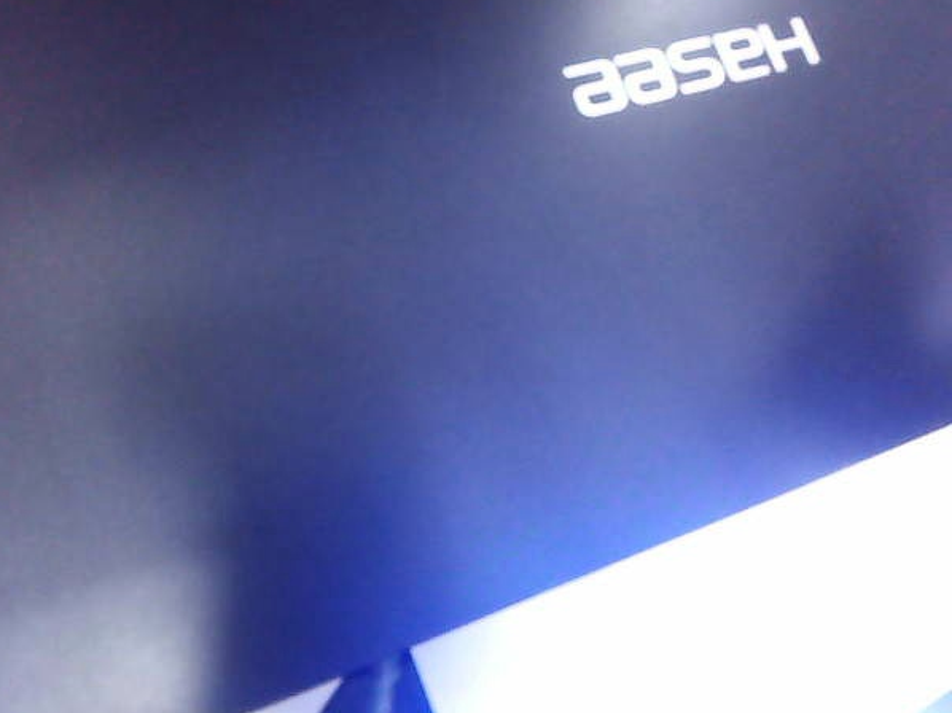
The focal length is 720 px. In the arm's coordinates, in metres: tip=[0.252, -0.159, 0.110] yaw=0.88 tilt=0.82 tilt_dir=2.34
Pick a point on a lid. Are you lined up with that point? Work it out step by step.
Lid: at (413, 374)
Where the gripper would land, going straight down: (385, 648)
Offset right in the image ≈ 0.002 m
Offset up in the image ≈ 0.041 m
Image right, in the arm's axes = (cos(yaw), sin(yaw)) = (cos(0.88), sin(0.88)) = (0.637, 0.771)
Image up, in the arm's axes = (-sin(yaw), cos(yaw)) = (-0.771, 0.637)
Move = offset right · image right + offset up · image up = 0.002 · (0.637, 0.771) + 0.041 · (-0.771, 0.637) = (-0.030, 0.028) m
Goal = tip + move = (0.252, -0.159) + (-0.030, 0.028) = (0.222, -0.131) m
Length of the move = √((-0.030)² + 0.028²) = 0.041 m
Lined up (within 0.02 m)? 0.041 ≥ 0.02, so no
